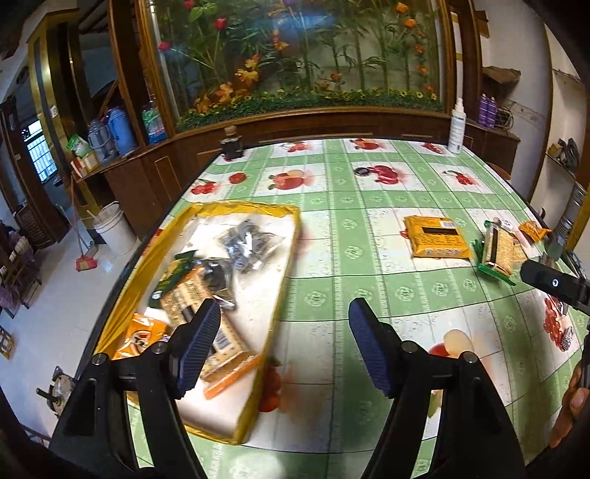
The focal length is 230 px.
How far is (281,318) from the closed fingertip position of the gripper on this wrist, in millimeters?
114

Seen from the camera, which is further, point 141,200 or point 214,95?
point 141,200

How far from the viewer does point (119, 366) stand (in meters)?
0.062

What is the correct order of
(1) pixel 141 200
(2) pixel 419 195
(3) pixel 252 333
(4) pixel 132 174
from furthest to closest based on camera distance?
(1) pixel 141 200 > (4) pixel 132 174 > (2) pixel 419 195 > (3) pixel 252 333

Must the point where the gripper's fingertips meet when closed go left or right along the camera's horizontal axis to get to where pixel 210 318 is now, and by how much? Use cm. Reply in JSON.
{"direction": "left", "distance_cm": 3.5}

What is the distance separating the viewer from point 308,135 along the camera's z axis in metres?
1.204

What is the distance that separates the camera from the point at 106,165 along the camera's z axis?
47.57 inches

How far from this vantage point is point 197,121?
122.0 cm

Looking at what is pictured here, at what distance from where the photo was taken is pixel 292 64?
99.6 cm

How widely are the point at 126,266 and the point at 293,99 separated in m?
1.242

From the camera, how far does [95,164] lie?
4.097 feet

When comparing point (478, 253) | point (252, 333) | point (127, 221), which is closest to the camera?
point (252, 333)

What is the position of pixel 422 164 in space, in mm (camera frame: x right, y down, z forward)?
(336, -187, 455)

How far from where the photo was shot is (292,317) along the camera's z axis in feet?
0.768

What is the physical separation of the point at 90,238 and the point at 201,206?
242.8 centimetres

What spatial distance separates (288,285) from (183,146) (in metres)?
1.376

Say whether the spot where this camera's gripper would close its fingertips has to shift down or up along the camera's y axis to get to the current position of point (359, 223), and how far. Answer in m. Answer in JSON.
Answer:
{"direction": "up", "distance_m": 0.062}

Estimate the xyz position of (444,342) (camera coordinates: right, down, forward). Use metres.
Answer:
(0.166, 0.104, 0.174)

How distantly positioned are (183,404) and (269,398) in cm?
8.8

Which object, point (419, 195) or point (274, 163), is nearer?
point (419, 195)

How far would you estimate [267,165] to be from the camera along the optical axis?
1.761 ft

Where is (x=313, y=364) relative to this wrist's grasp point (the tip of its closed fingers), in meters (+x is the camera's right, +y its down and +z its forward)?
(0.028, 0.081, 0.060)

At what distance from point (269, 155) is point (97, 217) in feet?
6.007

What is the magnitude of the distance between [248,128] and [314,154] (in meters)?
0.824

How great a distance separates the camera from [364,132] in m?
1.158

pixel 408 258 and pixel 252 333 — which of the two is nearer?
pixel 252 333

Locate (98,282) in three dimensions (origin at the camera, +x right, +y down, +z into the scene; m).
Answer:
(-1.552, 0.341, 1.411)
